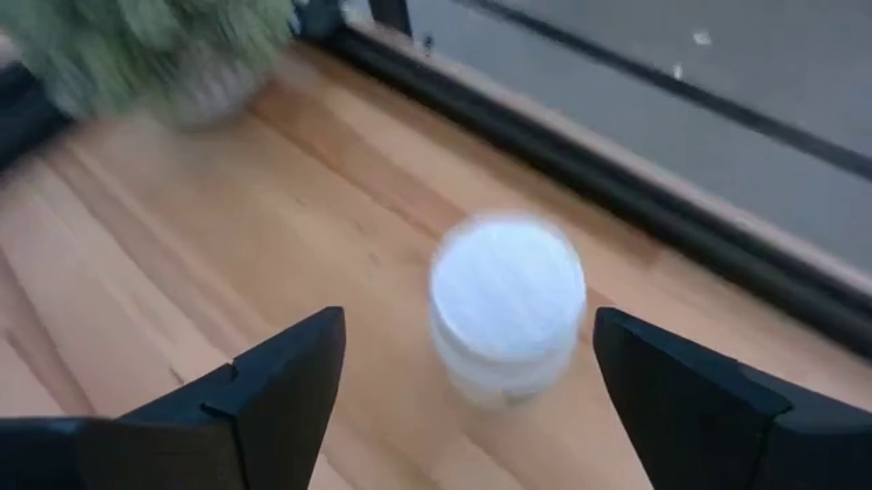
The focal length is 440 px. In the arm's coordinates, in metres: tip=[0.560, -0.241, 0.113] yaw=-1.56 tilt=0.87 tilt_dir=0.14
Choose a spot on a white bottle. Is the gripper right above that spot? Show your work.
White bottle: at (507, 274)
Where the gripper would land: (479, 339)
Error right in the image ≈ 0.009 m
Error up in the image ≈ 0.018 m
Image right, in the arm's axes = (cos(yaw), sin(yaw)) = (cos(-1.56), sin(-1.56)) = (0.011, -1.000)
Image up, in the arm's axes = (-sin(yaw), cos(yaw)) = (1.000, 0.011)
Move = error right × image right + error up × image up = 0.009 × (0.011, -1.000) + 0.018 × (1.000, 0.011) = (0.018, -0.009) m
New position = tip + move = (0.560, -0.241) + (0.018, -0.009) = (0.578, -0.250) m
Distance to move = √(0.018² + (-0.009)²) = 0.02012 m
Lined up (within 0.02 m)? 0.02012 ≥ 0.02, so no
